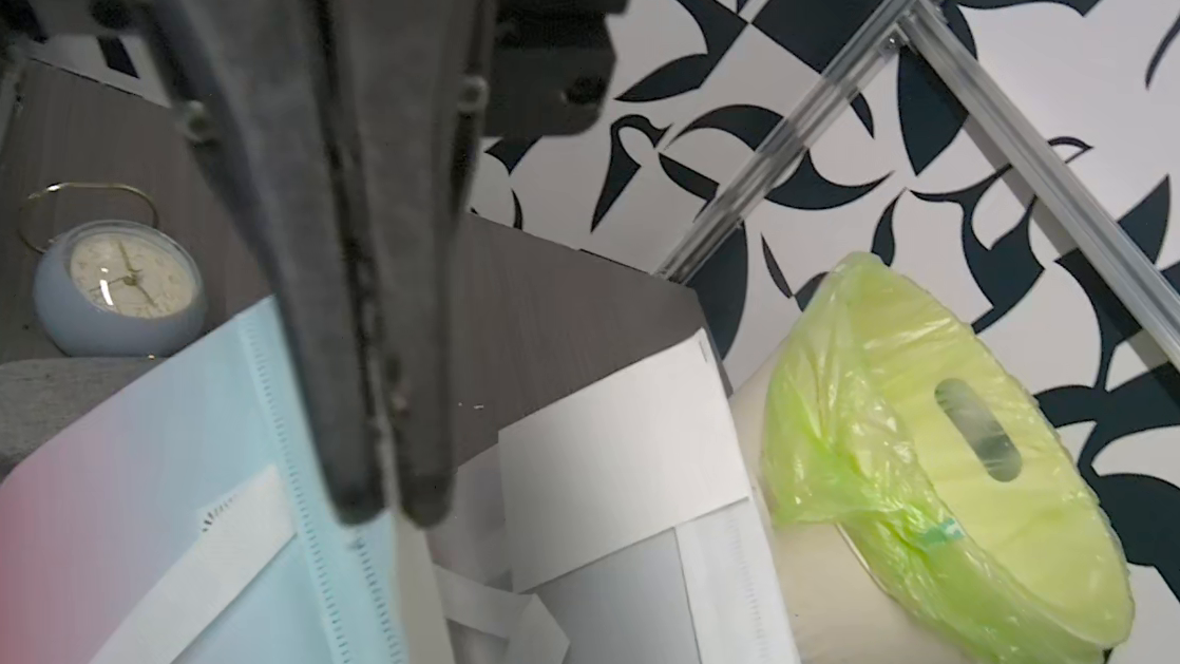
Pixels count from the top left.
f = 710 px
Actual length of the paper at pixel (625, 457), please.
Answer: 125 mm
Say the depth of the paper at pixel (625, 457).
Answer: 346 mm
